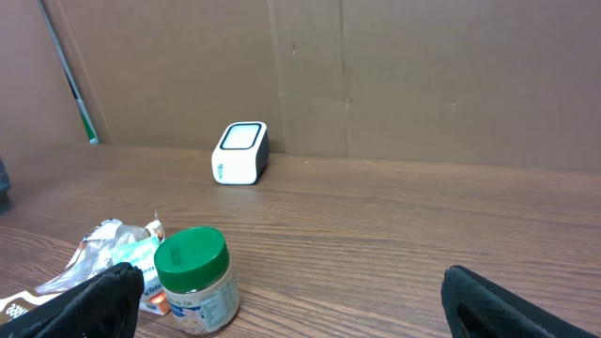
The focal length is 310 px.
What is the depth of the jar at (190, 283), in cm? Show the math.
Real size ≈ 6.0 cm
Edges: (165, 290), (232, 272)
Size in pixels = √((232 - 165)² + (290 - 272)²) = 69 px
Depth = focal length · real size / size in pixels = 310 · 6.0 / 69 = 27.0 cm
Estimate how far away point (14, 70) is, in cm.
86.5
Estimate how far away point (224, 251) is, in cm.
28.3
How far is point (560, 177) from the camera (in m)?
0.486
